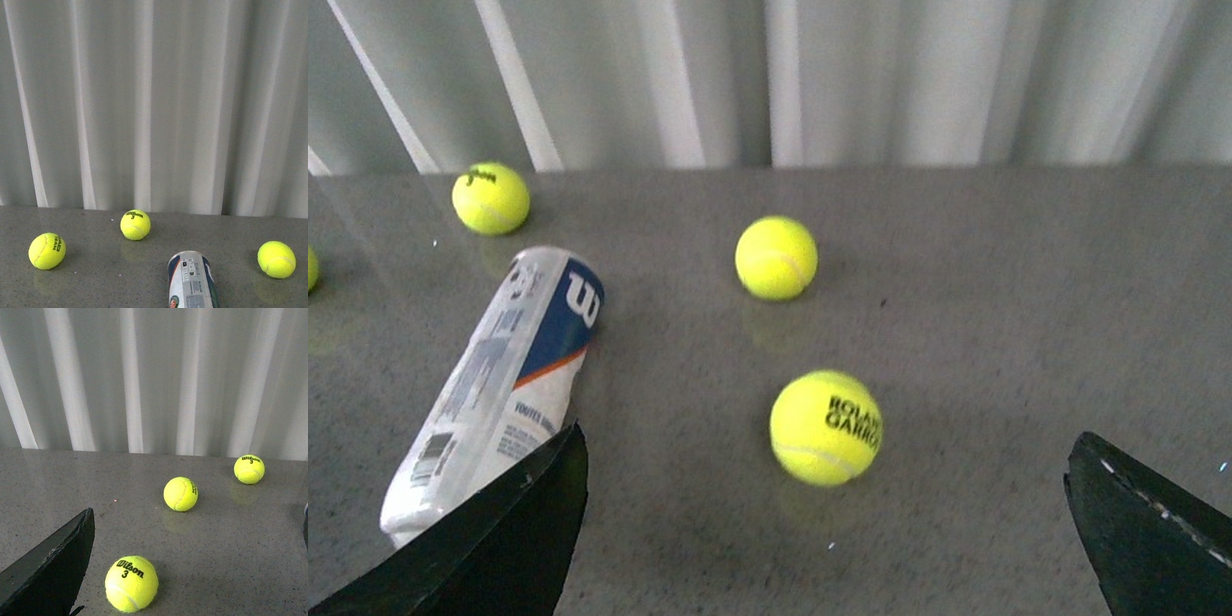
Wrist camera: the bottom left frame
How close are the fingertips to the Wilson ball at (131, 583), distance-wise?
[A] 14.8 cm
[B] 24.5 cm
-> [B] 24.5 cm
